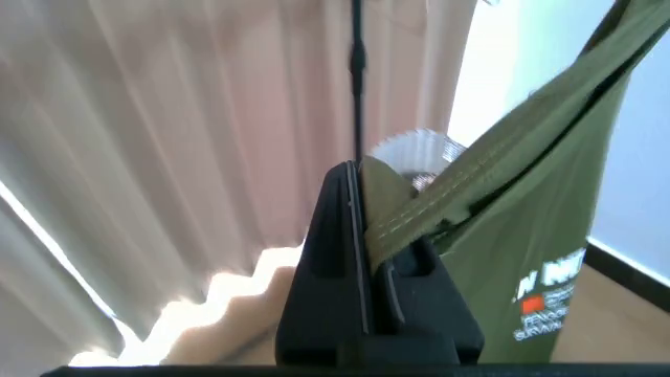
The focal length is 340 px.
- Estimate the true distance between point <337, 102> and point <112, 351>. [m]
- ~0.924 m
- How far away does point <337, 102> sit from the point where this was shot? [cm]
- ~92.8 cm
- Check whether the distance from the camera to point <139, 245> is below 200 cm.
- Yes
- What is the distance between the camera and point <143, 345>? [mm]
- ~959 mm
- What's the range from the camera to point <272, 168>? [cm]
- ~92.7 cm
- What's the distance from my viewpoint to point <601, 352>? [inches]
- ~38.3 in
